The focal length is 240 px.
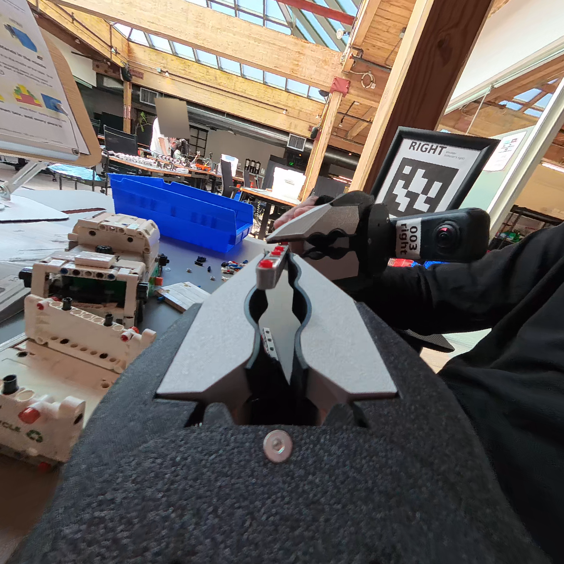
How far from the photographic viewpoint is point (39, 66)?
0.41 m

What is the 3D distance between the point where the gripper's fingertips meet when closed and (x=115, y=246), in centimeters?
19.5

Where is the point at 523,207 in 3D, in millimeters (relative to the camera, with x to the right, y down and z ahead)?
(4056, -1249, 3967)

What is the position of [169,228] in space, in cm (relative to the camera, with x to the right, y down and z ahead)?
(-25.9, -12.2, 54.3)

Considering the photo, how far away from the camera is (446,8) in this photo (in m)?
0.65

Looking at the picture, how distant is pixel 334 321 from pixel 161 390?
5.9 centimetres

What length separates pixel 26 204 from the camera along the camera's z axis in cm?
48.1

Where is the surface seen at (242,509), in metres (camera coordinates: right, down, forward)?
(-0.007, 0.040, 0.041)

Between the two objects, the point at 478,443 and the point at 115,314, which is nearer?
the point at 478,443

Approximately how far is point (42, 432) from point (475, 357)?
475 mm

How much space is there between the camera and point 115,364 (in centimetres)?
19.0

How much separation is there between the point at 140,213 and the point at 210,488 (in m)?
0.61

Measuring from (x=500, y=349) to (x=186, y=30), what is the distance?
20.002 feet

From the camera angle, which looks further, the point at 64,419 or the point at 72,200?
the point at 72,200

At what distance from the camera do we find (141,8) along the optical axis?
12.967 feet

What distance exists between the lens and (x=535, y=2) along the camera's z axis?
204.3 cm

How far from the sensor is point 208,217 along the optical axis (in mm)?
519

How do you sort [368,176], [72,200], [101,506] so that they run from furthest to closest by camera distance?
[368,176] > [72,200] > [101,506]

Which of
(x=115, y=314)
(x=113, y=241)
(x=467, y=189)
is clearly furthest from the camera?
(x=467, y=189)

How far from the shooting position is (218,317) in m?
0.09

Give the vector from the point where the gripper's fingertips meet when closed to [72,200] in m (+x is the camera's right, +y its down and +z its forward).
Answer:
(-0.541, -0.197, 0.460)

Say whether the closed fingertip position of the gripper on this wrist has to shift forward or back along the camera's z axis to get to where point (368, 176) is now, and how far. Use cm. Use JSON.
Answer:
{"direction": "forward", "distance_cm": 66.7}

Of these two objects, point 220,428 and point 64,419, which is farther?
point 64,419

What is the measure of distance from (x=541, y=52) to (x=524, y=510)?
312.6 cm

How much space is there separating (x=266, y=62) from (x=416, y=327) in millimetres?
5607

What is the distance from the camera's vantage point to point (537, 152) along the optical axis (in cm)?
168.7

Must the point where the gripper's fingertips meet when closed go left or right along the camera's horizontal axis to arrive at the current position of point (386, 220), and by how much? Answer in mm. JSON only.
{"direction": "right", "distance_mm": 109}
